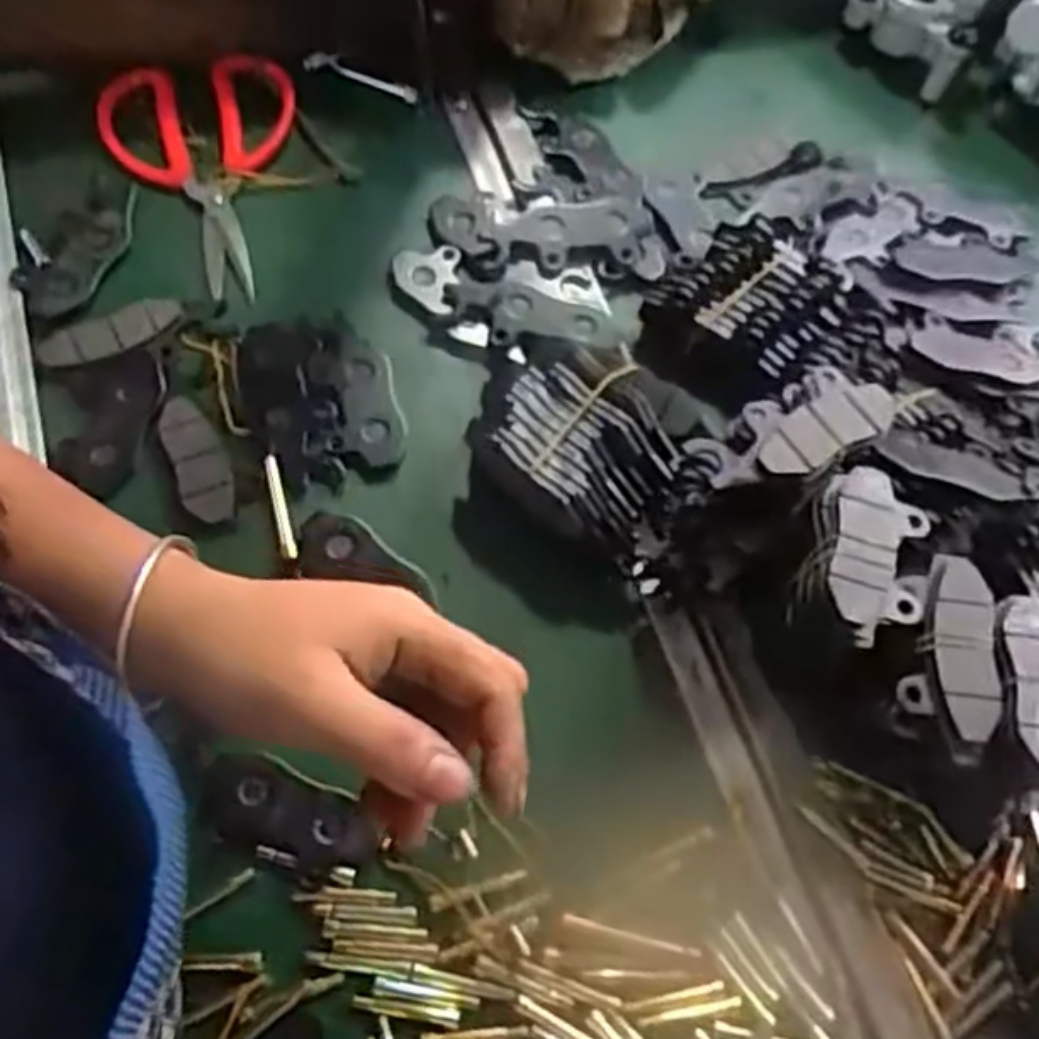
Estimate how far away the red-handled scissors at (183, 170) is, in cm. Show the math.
Edges: (220, 58), (220, 302)
True span across the view: about 13.5 cm
Span in pixels = 302 - 58 = 244 px
Focal length: about 1040 px
Distance = focal length * true span / span in pixels = 1040 * 13.5 / 244 = 57.5 cm
